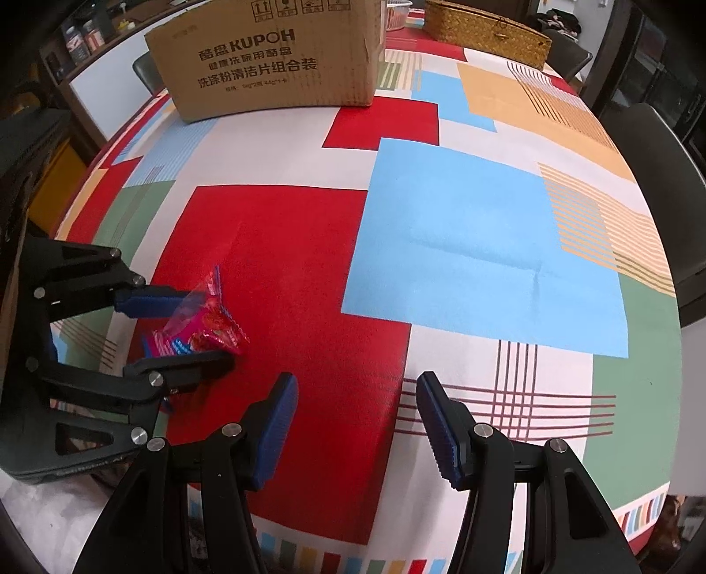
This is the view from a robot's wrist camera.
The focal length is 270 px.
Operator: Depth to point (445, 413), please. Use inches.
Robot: The depth is 3.3 in.
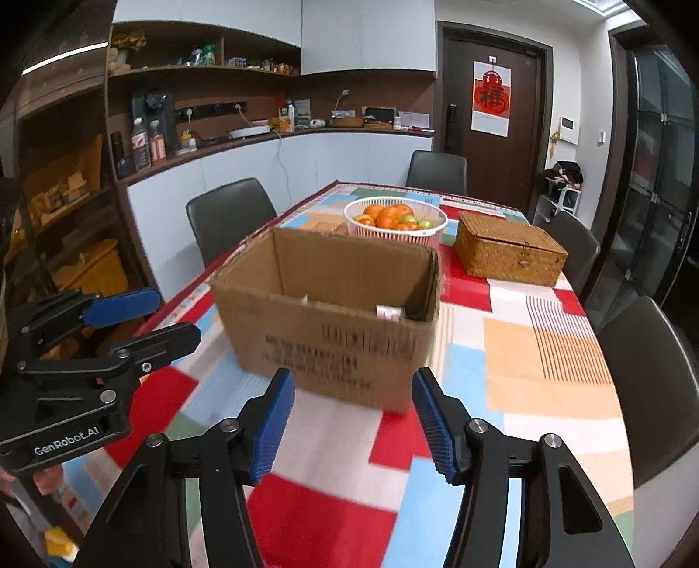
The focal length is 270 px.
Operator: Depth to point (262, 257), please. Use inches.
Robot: The depth is 13.9 in.
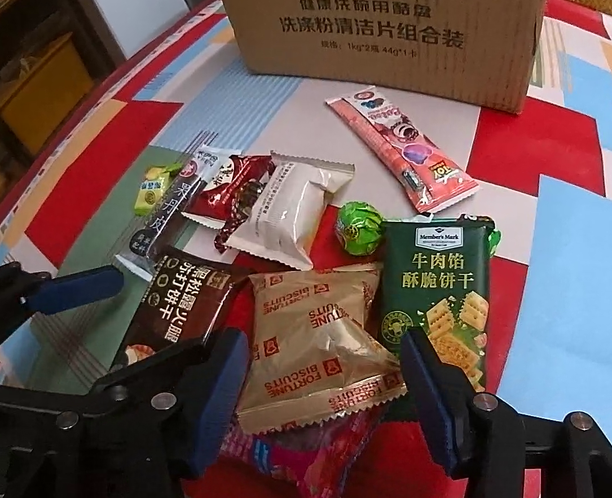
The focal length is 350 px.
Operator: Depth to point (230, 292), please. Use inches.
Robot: The depth is 6.7 in.
